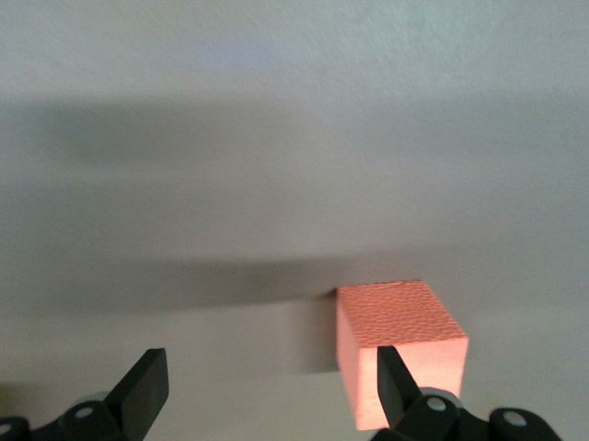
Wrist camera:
Question: Quick one: depth of the orange block?
Answer: Seen from the camera, the orange block lies at a depth of 20.8 centimetres.

Question: sideways + vertical offset from gripper axis to the orange block
Answer: The lateral and vertical move bringing the gripper in line with the orange block is 7.2 centimetres to the right and 0.0 centimetres up.

